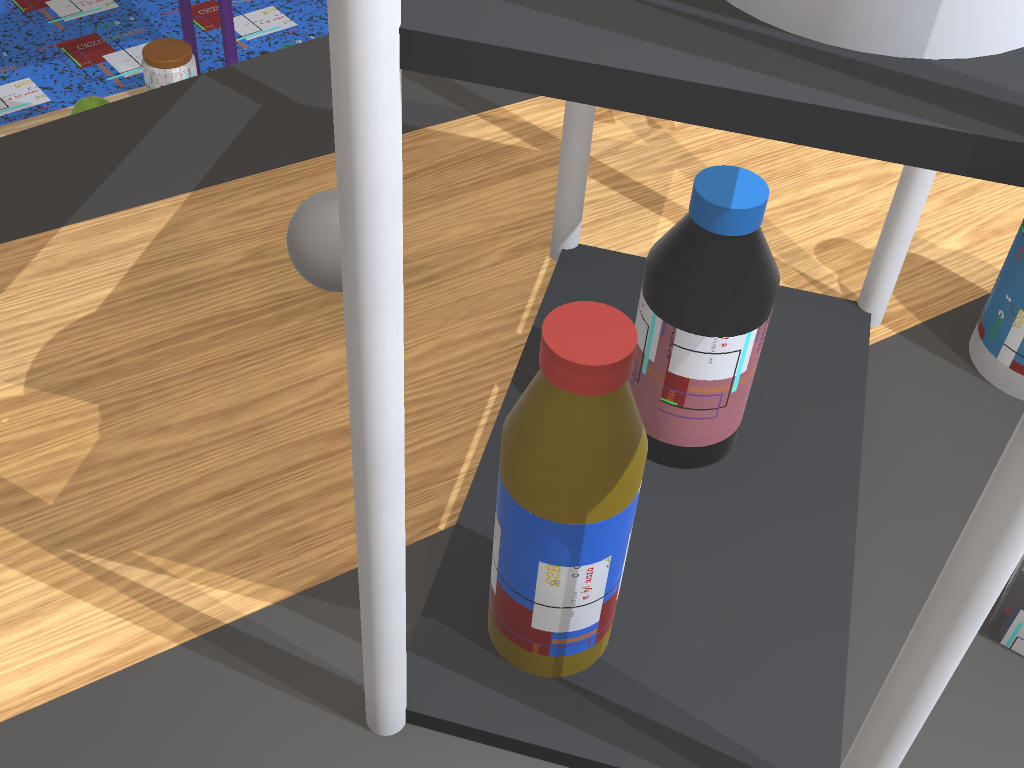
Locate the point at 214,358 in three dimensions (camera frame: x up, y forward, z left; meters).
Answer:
(0.013, 0.592, 0.149)

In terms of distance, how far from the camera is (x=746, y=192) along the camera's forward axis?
46.6cm

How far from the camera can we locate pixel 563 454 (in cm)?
38.0

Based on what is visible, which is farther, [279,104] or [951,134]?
[279,104]

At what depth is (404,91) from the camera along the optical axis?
0.785 metres

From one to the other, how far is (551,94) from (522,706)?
0.271 meters

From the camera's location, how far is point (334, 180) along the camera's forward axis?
0.707 m

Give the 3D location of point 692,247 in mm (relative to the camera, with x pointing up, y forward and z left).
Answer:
(55, 476, -73)

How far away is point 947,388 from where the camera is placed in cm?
60.8

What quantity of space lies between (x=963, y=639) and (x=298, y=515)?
0.968ft

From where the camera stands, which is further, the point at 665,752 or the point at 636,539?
the point at 636,539

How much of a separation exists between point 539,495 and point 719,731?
5.20 inches

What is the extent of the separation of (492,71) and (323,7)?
2.230 m

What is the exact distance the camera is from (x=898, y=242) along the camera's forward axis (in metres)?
0.599

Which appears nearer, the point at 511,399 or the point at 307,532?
the point at 307,532

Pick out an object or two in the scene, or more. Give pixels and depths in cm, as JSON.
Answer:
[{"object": "bottle", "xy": [567, 494], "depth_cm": 38.5}]

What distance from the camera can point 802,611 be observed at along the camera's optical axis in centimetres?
49.1

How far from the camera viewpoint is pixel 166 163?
710 millimetres
